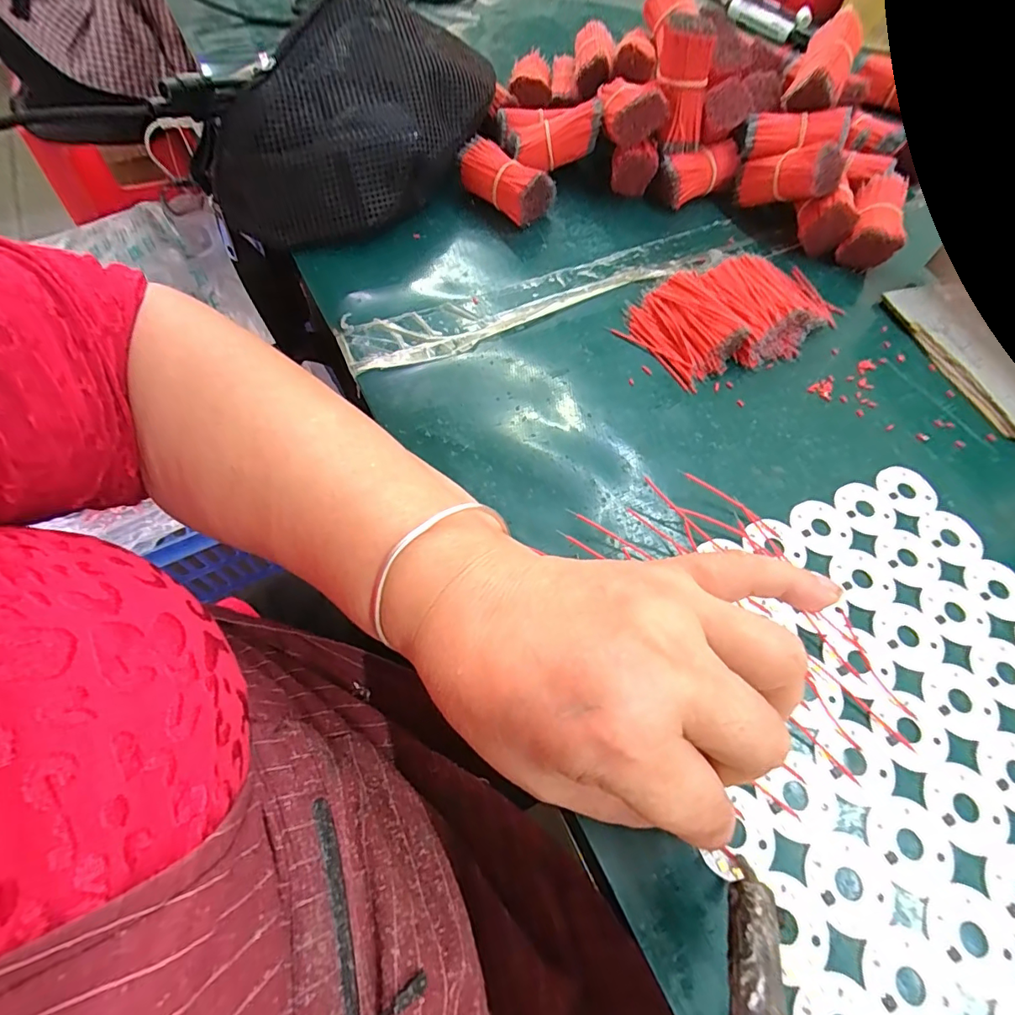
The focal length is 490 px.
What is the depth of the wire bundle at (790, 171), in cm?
35.8
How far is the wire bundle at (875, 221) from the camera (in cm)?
36.2
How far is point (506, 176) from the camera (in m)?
0.352
